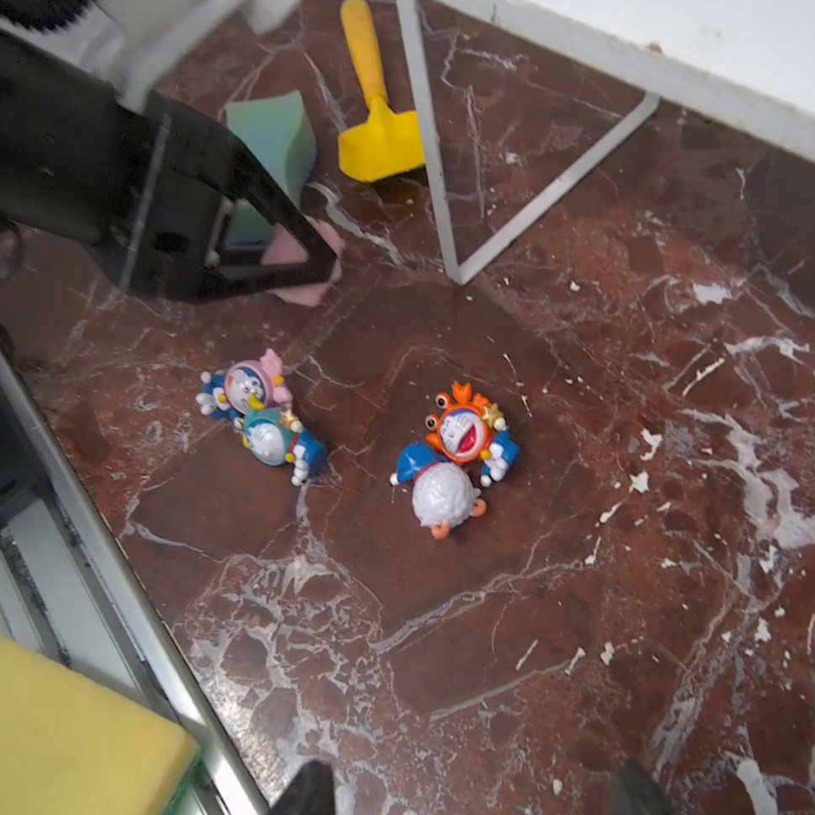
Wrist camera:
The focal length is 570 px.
Suppose a coordinate system puts the white-blue figurine at [447, 472] at a higher x than the teal figurine at [262, 422]. Toward which image side, right or left, does x increase?
Right
Tap the white-blue figurine at [447, 472] on its side farthest from the teal figurine at [262, 422]. Does it scoot left or right as the camera sees it?
Left
